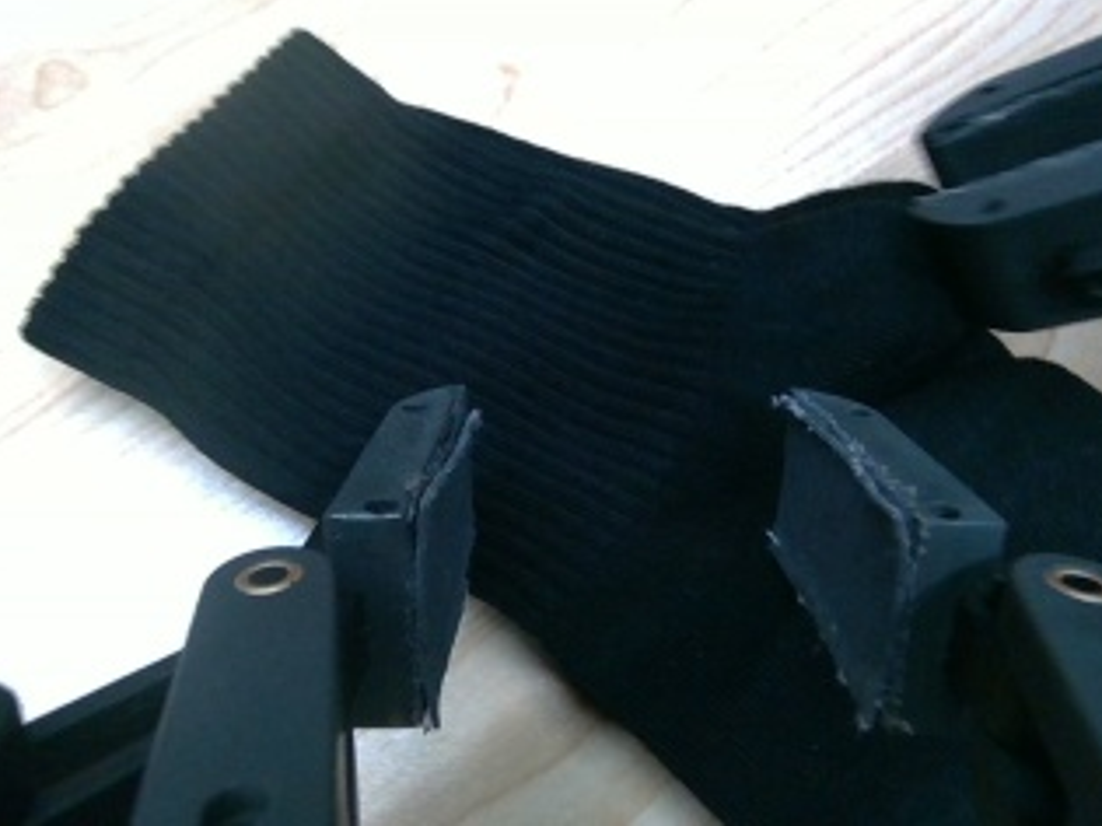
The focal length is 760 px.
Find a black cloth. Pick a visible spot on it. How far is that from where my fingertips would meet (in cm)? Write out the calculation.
Where the fingertips would meet: pixel (618, 457), depth ≈ 11.4 cm
Black cloth: pixel (348, 257), depth ≈ 12.1 cm
Forward = object depth − fingertip depth = 12.1 − 11.4 = 0.7 cm
Right of the fingertips ≈ -4.2 cm
Down from the fingertips ≈ -3.1 cm
Total distance = √(forward² + right² + down²) = √(0.7² + (-4.2)² + (-3.1)²) = 5.3 cm
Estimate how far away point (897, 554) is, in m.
0.070
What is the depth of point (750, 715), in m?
0.089
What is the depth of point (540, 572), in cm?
9.6
